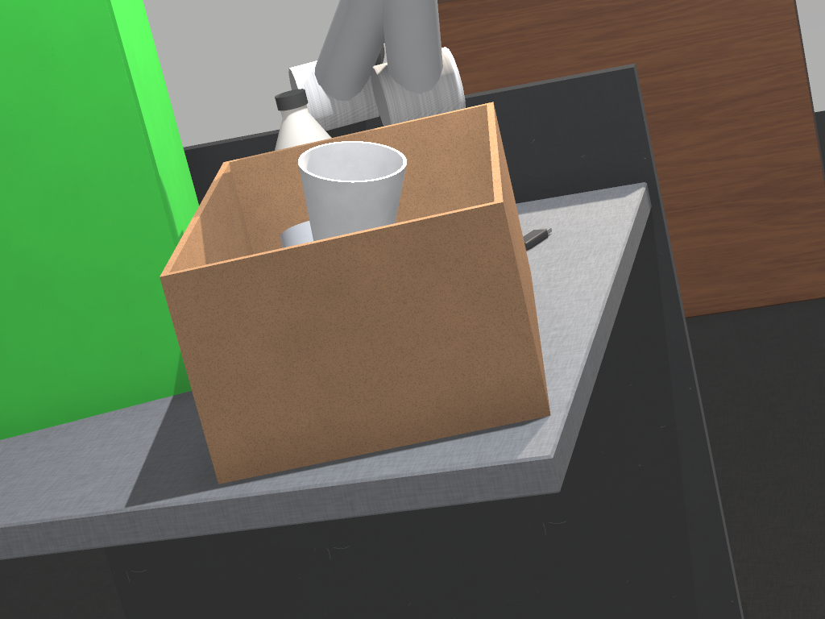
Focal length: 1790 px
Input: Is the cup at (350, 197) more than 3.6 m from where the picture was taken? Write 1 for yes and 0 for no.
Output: 0
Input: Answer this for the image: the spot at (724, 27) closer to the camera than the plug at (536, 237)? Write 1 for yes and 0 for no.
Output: 0
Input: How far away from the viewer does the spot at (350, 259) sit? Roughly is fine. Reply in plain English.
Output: Seen from the camera, the spot at (350, 259) lies at a depth of 1.3 m.
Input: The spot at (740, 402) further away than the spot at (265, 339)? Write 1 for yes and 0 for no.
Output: 1
